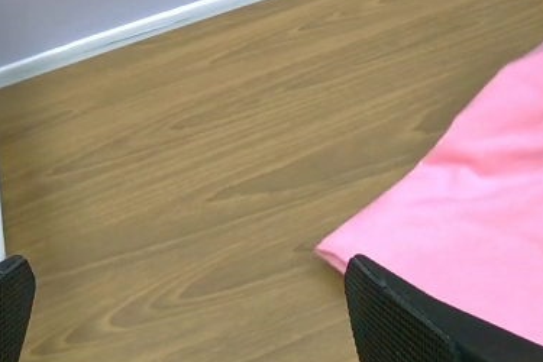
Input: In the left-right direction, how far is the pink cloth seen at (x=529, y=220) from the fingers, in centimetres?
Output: right 23.6 centimetres
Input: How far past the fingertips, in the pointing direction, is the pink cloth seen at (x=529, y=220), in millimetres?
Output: 165 millimetres
